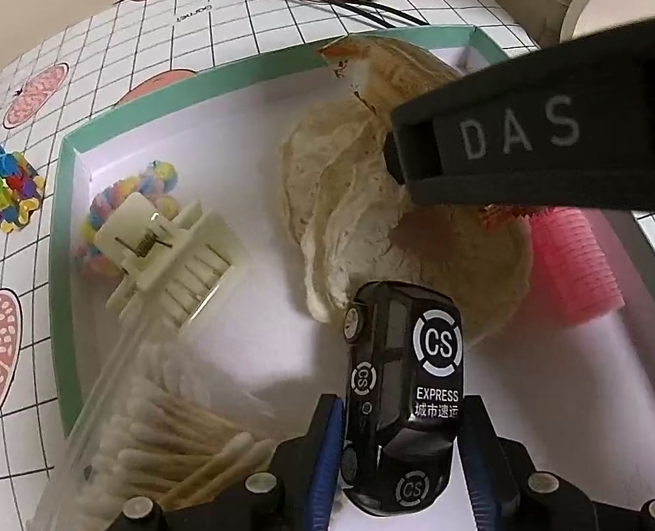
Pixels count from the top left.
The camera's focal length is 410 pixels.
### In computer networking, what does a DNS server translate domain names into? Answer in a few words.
IP addresses

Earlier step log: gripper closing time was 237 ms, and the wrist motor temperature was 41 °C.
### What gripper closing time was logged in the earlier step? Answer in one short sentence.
The logged gripper closing time was 237 ms.

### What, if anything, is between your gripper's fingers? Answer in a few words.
A black toy car

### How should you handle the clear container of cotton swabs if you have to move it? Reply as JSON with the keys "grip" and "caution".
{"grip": "gentle, on the sides of the container", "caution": "keep it level so the swabs don't spill out"}

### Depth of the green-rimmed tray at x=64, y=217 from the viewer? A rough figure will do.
approx. 16 cm

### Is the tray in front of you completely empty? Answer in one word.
No

